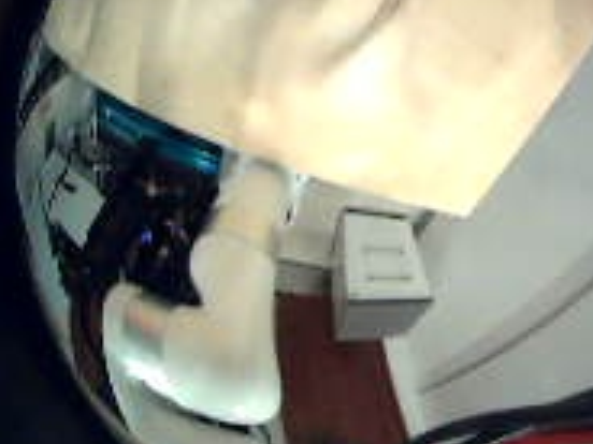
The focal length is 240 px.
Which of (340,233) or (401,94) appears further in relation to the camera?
(340,233)

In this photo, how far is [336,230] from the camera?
1555 millimetres

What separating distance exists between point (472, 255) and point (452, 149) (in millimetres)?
819

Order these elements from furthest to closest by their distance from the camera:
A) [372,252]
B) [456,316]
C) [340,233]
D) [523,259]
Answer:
[340,233], [372,252], [456,316], [523,259]

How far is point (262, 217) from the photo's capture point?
0.30 meters

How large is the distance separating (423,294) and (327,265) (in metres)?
0.92

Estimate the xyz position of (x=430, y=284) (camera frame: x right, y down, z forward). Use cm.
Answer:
(64.3, 36.3, 116.3)

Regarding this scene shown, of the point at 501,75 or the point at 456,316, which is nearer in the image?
the point at 501,75

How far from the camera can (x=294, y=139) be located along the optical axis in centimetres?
31.3

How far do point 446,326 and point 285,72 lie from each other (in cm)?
122.0

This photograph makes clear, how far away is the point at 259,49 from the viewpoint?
24.3 centimetres

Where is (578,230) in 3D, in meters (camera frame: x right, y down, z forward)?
(0.749, 0.092, 0.373)

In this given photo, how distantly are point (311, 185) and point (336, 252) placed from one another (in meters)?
0.42

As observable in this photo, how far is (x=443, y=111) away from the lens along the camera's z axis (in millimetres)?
238

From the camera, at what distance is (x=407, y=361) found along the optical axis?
1275 mm

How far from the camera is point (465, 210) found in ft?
1.16

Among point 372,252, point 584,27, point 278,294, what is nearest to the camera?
point 584,27

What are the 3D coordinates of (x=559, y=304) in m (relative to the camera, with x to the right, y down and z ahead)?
(0.703, 0.330, 0.441)

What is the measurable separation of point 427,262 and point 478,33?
1.25 metres

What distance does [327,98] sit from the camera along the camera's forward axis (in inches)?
10.40

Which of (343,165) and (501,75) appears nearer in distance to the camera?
(501,75)

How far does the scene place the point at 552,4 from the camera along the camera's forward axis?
3.49 inches

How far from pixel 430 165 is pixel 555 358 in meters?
0.78
